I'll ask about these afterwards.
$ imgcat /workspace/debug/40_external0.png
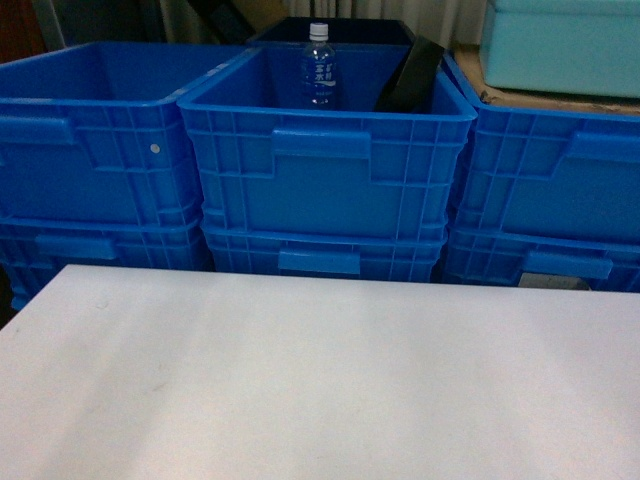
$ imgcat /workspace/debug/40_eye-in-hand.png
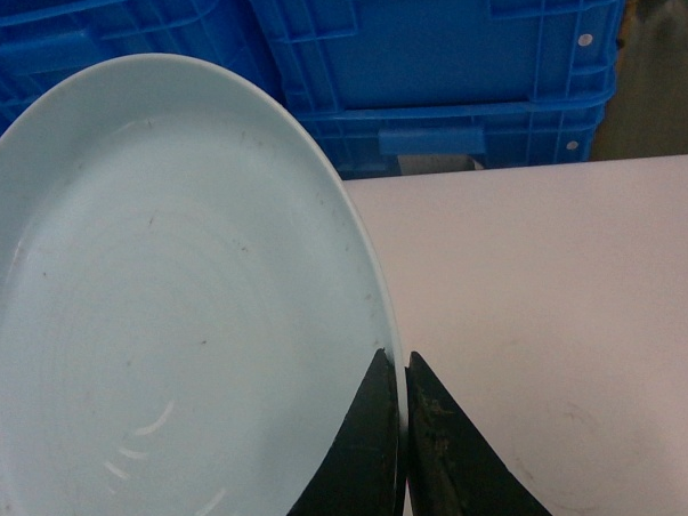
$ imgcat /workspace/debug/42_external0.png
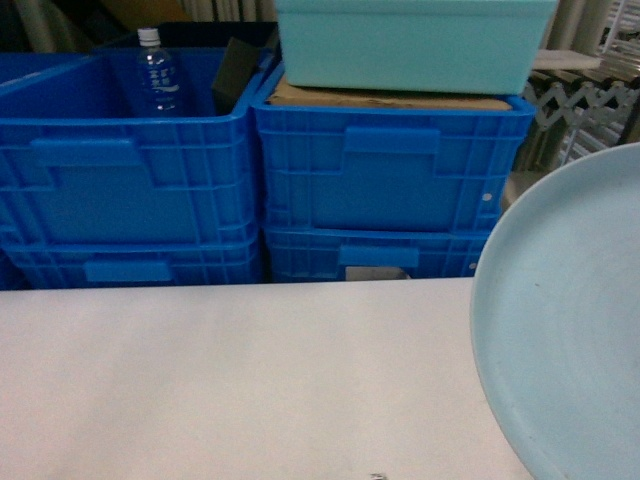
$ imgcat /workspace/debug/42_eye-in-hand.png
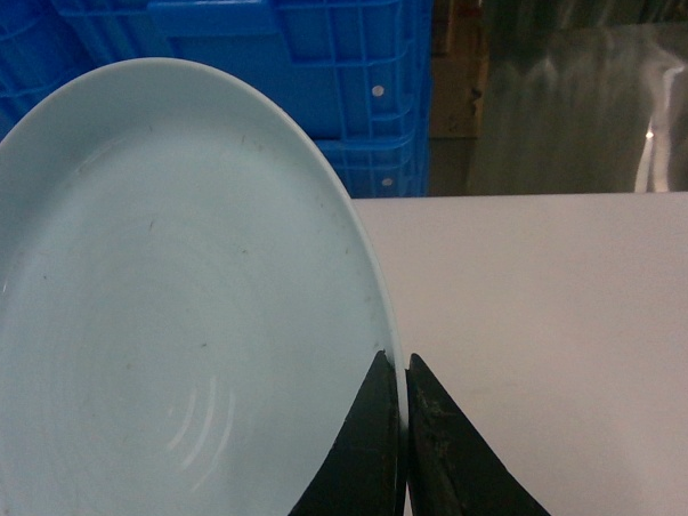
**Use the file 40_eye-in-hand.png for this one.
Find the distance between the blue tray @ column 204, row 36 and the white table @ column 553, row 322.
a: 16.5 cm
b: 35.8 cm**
b

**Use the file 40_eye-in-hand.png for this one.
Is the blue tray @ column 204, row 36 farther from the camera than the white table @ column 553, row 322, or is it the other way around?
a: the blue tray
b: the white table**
a

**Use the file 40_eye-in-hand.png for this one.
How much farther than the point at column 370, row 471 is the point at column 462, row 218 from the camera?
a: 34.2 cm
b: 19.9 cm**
a

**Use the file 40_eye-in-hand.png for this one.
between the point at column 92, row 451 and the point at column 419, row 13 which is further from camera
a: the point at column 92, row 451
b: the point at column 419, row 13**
b

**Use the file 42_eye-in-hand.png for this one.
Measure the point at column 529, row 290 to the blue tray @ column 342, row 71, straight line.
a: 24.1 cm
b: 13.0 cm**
a

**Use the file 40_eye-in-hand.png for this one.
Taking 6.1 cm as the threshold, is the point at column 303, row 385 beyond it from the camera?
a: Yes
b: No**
a

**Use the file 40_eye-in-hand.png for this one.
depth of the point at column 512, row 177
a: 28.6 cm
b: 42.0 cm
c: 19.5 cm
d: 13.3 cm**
b

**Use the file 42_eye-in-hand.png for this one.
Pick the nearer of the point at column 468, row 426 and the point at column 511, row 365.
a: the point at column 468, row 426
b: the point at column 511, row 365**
a

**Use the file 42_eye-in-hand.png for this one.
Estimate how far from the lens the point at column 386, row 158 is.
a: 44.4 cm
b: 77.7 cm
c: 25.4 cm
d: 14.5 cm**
a

